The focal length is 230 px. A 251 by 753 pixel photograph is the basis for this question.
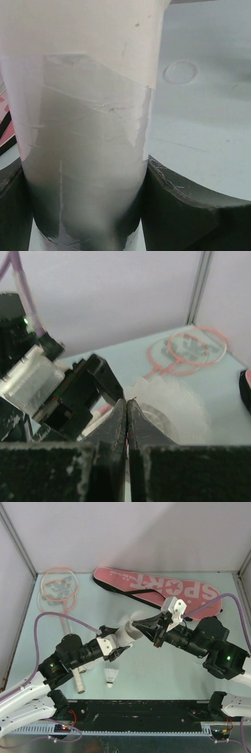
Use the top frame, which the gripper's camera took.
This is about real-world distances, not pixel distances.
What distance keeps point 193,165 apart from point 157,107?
14.0cm

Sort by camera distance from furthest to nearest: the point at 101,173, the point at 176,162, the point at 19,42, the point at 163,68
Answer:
the point at 163,68, the point at 176,162, the point at 101,173, the point at 19,42

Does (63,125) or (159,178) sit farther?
(159,178)

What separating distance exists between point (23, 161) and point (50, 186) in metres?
0.02

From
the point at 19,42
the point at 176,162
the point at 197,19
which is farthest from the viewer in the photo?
the point at 197,19

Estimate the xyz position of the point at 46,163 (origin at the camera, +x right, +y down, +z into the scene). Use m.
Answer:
(-0.029, 0.014, 0.080)

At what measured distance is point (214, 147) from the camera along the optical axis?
399 mm

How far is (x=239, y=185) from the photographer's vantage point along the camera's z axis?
0.36 meters

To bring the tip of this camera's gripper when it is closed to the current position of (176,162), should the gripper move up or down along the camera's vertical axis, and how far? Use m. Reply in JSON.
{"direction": "down", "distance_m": 0.046}

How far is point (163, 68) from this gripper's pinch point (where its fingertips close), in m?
0.42

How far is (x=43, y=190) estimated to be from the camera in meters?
0.09

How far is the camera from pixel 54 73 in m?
0.06

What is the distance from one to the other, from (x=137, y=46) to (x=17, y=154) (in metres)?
0.50

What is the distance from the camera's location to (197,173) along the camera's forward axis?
380 mm

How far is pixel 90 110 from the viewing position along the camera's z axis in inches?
2.74

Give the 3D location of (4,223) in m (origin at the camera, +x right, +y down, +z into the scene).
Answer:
(-0.045, 0.036, 0.077)

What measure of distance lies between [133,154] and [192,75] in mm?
445

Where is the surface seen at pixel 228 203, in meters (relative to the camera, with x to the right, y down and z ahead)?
(0.028, 0.022, 0.067)

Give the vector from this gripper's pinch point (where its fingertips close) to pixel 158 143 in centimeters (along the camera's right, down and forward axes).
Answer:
(8.3, 1.5, 27.8)

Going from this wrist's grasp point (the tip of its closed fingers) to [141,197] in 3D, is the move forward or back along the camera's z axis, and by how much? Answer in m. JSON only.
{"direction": "back", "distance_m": 0.036}

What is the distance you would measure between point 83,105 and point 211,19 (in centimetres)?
61.0

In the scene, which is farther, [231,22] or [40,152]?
[231,22]

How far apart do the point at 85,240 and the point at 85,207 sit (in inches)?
0.84

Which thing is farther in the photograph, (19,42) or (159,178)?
(159,178)

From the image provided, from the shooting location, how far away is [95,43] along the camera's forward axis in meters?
0.06

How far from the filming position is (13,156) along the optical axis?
491 mm

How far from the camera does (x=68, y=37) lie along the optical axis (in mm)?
59
